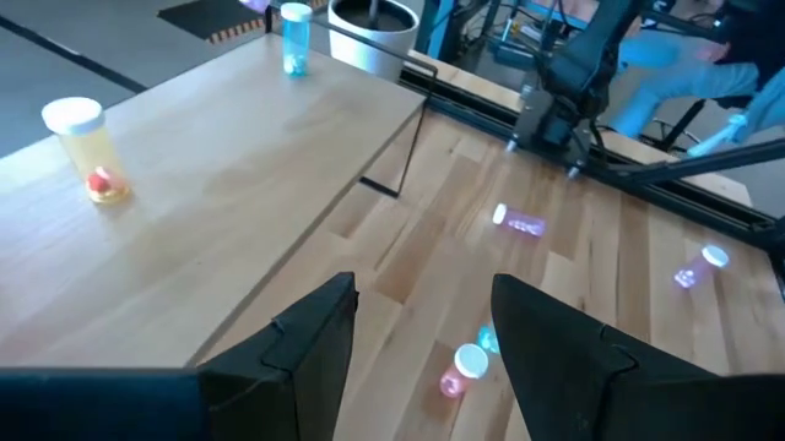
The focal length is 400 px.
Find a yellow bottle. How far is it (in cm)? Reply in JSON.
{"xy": [75, 118], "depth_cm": 21.0}
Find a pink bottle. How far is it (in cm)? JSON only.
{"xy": [467, 369], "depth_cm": 31.8}
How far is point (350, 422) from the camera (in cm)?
33.1
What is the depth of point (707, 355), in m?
0.448
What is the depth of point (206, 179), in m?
0.280
